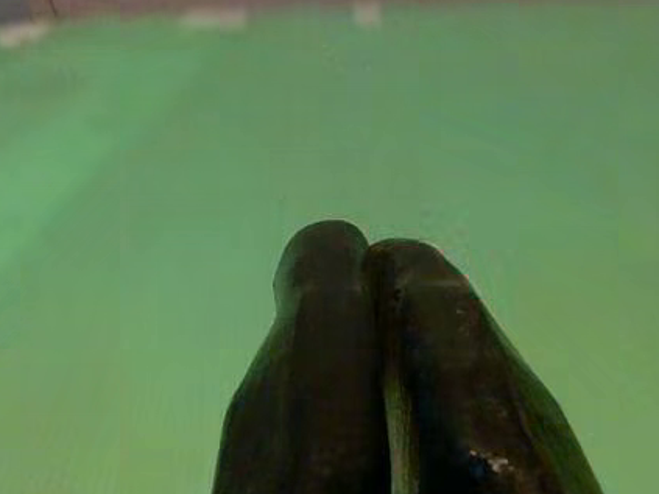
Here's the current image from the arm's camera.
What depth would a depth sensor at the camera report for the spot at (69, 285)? Its depth is about 0.218 m.
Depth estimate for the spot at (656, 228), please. About 0.230 m.
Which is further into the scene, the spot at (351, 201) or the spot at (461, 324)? I think the spot at (351, 201).
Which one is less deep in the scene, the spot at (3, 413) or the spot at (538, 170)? The spot at (3, 413) is the nearer one.
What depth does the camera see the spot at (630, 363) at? It's about 0.181 m away.
